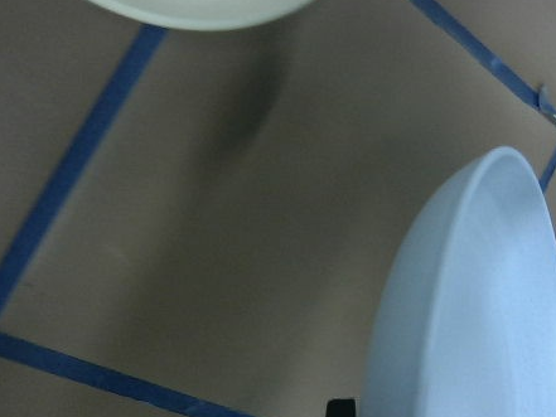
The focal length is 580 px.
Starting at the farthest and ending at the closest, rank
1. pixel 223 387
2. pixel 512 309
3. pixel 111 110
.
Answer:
pixel 223 387, pixel 111 110, pixel 512 309

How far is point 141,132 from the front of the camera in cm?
26.2

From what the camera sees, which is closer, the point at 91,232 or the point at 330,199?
the point at 91,232

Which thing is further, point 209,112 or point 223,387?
point 223,387

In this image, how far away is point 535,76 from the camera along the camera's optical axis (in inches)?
13.37

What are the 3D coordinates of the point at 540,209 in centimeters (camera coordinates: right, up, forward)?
(10.3, 0.0, 22.4)

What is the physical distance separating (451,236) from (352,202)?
0.16 metres

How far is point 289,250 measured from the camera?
0.977ft

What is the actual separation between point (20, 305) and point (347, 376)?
17.1 cm

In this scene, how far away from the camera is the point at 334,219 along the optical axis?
1.000ft

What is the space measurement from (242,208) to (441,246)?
0.15m

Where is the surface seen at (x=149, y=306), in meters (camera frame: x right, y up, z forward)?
(-0.059, -0.046, 0.275)

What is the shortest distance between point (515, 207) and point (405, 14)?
133 millimetres

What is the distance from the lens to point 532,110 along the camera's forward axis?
0.34m

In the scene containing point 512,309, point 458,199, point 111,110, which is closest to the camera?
point 458,199

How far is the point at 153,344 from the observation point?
27.9 centimetres

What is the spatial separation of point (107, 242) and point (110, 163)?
3.5cm

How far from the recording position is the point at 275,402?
309 mm

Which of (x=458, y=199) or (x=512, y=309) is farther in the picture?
(x=512, y=309)

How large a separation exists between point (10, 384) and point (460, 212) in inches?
8.14

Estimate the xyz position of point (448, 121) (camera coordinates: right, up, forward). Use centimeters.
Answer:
(9.5, 4.9, 32.2)

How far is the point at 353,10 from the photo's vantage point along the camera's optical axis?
0.951 ft

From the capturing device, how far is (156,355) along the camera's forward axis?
28.0cm
